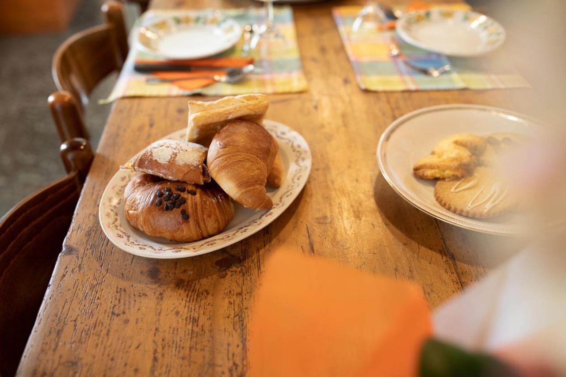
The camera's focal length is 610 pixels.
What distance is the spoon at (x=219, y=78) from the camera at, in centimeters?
approx. 114.7 cm

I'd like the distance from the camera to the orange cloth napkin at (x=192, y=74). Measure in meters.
approx. 1.167 m

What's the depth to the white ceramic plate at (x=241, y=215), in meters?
approx. 0.865 m

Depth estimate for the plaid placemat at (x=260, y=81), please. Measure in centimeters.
approx. 115.9 cm

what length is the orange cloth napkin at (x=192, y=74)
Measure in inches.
approx. 8.8 in

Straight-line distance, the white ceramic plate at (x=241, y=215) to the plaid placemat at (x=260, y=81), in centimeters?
approx. 38.1 cm

